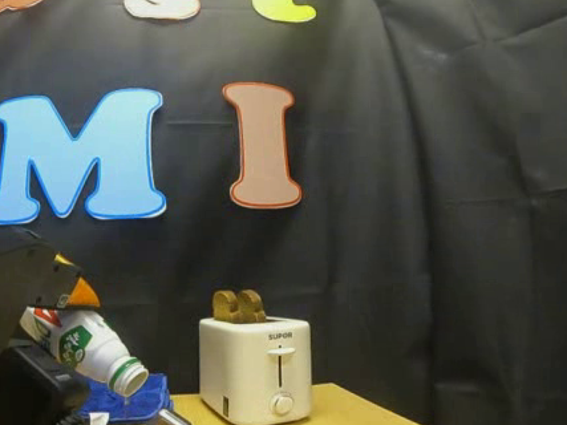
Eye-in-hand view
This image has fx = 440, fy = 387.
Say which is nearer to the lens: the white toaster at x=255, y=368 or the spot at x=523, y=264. white toaster at x=255, y=368
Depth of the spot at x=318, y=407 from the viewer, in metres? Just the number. 0.597
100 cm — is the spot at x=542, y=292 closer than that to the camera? yes
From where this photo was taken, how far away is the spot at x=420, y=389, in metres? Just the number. 0.664
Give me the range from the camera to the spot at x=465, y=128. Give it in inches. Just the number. 29.1
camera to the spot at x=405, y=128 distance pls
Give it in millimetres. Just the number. 849
